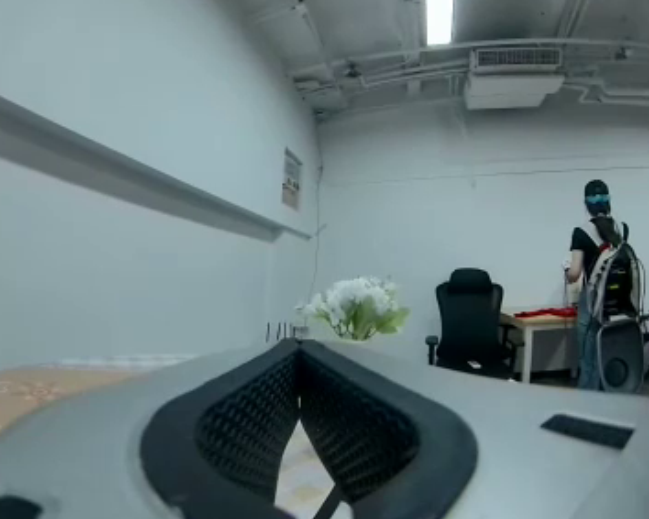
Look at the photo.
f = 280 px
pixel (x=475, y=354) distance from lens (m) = 2.04
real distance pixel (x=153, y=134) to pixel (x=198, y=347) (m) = 1.36
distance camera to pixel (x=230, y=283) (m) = 2.04
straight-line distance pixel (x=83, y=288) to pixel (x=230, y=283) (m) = 1.12
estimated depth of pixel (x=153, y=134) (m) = 1.09
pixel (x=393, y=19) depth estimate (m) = 1.94
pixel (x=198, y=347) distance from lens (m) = 1.73
